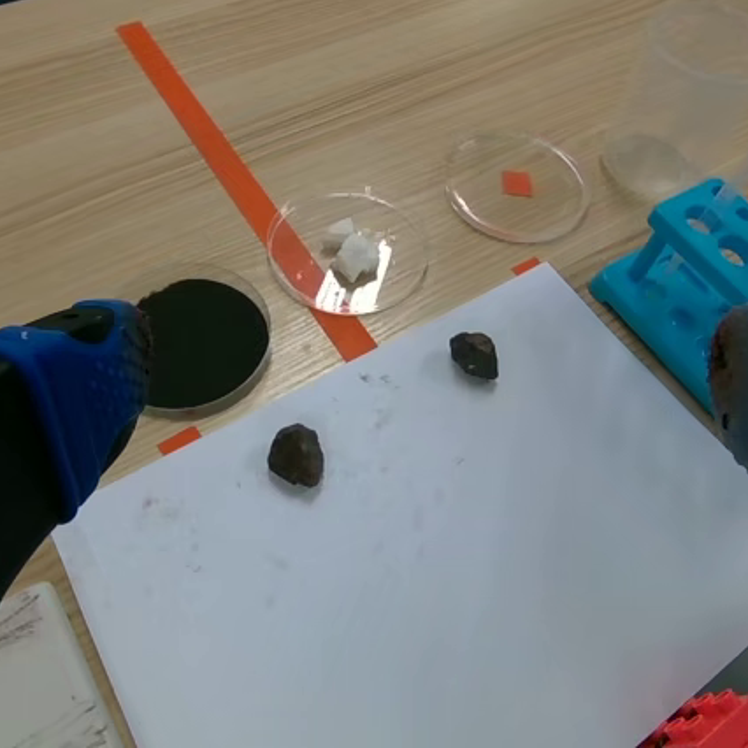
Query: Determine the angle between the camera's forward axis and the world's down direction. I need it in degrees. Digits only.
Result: 30
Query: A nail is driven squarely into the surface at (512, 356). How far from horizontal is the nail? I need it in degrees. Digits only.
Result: 90
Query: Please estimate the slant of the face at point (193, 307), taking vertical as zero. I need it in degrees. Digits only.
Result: 89
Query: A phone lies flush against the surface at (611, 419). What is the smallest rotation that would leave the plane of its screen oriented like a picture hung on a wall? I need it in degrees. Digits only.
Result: 90
